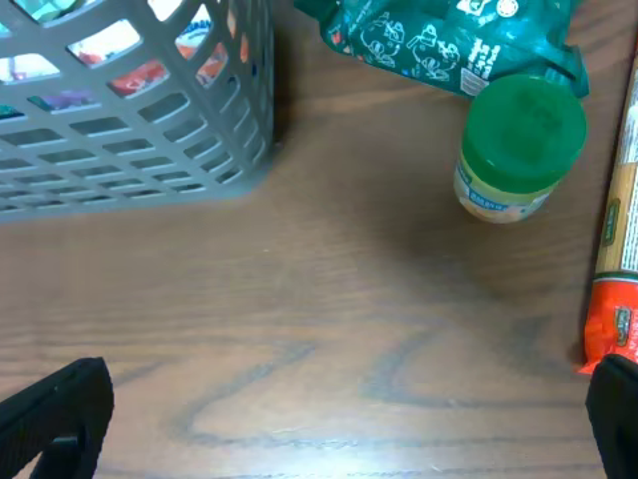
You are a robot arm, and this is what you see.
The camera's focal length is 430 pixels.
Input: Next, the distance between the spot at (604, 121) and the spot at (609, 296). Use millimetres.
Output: 141 millimetres
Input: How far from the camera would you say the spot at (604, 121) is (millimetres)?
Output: 305 millimetres
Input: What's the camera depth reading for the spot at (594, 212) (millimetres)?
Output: 288 millimetres
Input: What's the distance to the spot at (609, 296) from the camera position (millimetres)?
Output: 248 millimetres
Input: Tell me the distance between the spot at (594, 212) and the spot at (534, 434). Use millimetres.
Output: 156 millimetres
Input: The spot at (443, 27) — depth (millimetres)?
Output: 279 millimetres
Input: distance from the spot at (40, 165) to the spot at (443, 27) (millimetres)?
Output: 257 millimetres
